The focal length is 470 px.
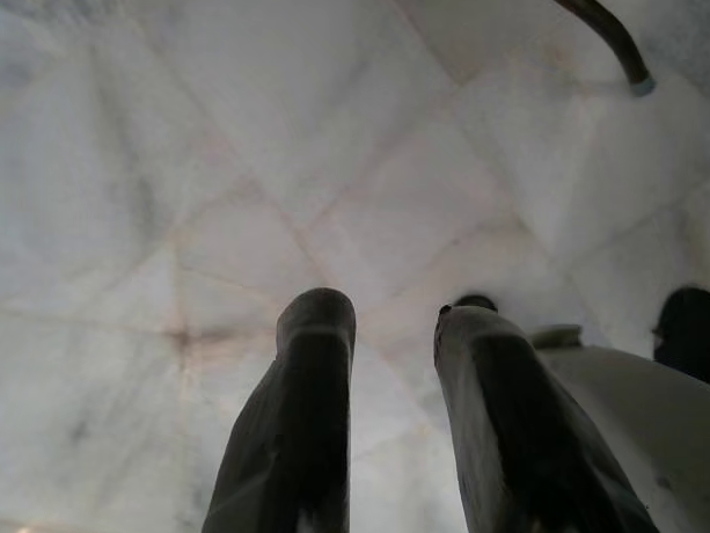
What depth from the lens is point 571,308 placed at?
0.62m

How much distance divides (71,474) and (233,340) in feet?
1.12

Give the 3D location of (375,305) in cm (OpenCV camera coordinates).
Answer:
(2.8, 5.3, 63.9)

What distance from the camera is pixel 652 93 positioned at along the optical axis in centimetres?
59.2

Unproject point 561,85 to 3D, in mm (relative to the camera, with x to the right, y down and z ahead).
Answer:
(267, -235, 601)

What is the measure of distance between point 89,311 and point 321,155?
410 millimetres

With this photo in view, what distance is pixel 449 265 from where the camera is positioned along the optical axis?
628mm

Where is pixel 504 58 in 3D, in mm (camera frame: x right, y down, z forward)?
(195, -272, 606)

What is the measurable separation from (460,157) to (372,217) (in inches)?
5.55

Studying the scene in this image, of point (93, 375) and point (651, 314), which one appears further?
point (93, 375)

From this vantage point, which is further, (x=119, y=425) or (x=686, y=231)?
(x=119, y=425)

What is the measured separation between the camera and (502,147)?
61.3cm

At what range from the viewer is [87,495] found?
2.311 ft

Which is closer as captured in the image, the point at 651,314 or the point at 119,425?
the point at 651,314

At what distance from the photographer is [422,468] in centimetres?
64.8

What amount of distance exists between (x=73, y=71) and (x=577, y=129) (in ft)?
2.30

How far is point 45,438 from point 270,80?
2.079 ft

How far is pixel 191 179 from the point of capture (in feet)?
2.13

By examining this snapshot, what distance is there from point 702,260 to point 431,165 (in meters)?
0.37

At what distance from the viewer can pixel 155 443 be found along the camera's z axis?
686 millimetres

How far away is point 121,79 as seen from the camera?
65.2 cm
